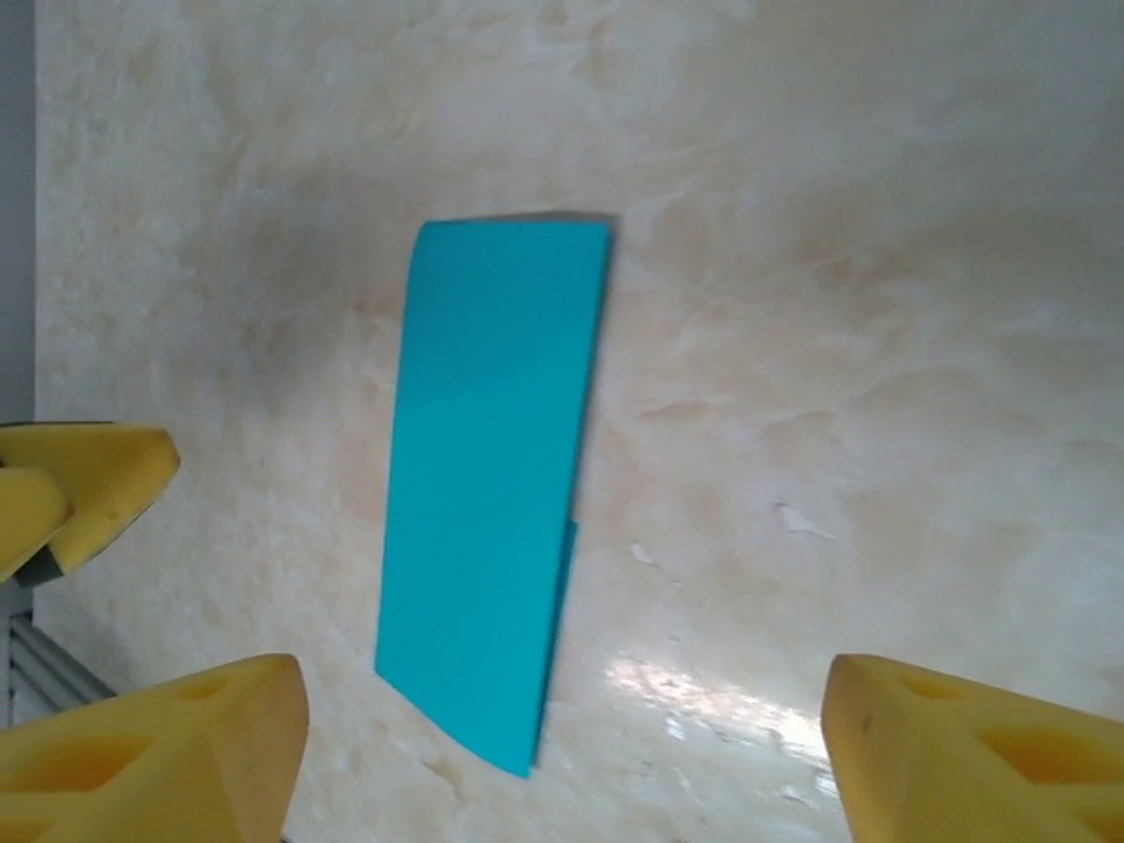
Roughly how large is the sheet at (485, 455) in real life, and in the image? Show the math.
Real span ~ 20.5 cm
Edges: (450, 736), (516, 215)
Span in pixels = sqrt((516 - 450)**2 + (736 - 215)**2) = 525 px
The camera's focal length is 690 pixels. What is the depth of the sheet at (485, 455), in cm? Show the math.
Depth = focal length * real span / span in pixels = 690 * 20.5 / 525 = 26.9 cm
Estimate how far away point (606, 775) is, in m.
0.232
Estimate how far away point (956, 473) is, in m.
0.166
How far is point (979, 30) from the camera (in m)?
0.161
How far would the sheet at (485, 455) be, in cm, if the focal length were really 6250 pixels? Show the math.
Depth = focal length * real span / span in pixels = 6250 * 20.5 / 525 = 244.0 cm
